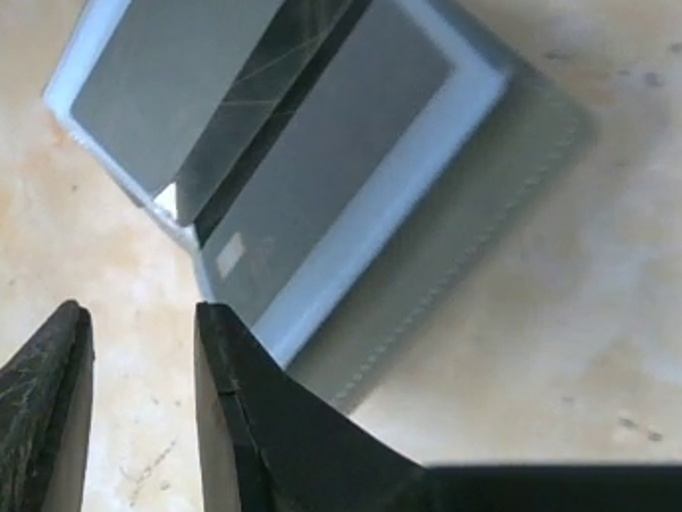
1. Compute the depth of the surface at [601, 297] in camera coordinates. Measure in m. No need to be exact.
I'd estimate 0.20 m.
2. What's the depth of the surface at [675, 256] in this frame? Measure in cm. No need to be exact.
It's 20 cm away.
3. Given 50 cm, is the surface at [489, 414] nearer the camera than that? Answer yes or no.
yes
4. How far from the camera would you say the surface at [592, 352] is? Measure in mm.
Maybe 206 mm.
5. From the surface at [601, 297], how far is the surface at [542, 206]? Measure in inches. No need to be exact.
They're about 1 in apart.
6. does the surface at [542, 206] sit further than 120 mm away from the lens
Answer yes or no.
yes
